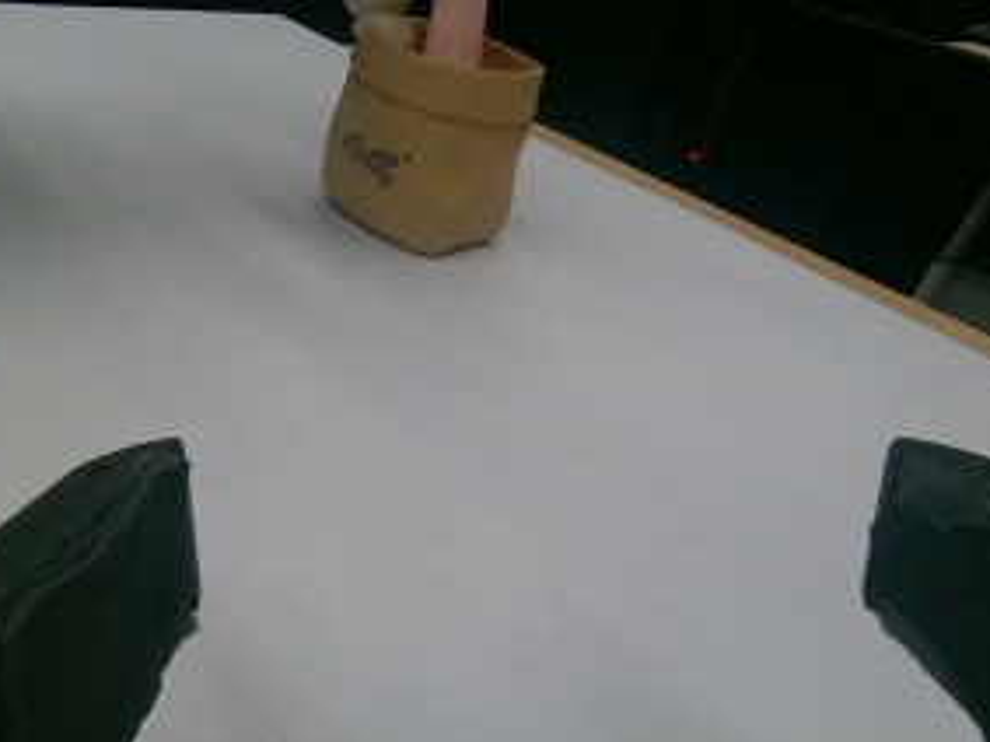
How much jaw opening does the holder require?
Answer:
8.0cm
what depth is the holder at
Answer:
29.5cm
